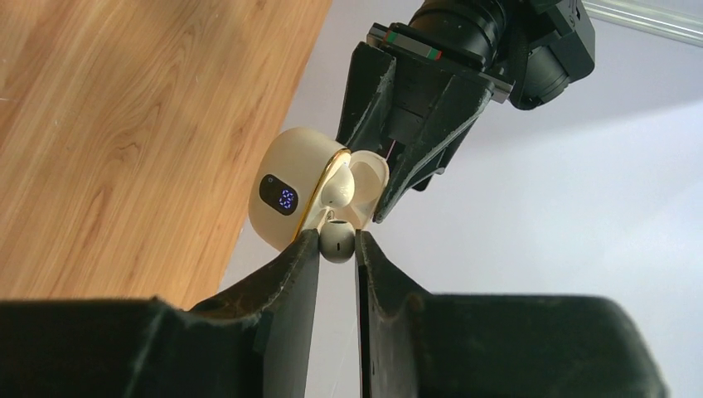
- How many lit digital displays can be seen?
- There is one lit digital display.
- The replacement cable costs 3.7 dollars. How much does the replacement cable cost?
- The replacement cable costs 3.7 dollars.
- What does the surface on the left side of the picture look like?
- Brown wood with visible grain
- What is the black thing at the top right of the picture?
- Another robot gripper
- How far away does the open white charging case at (281, 194) sit from the point where this was shot? Tell me briefly.
- Depth: 13.8 cm.
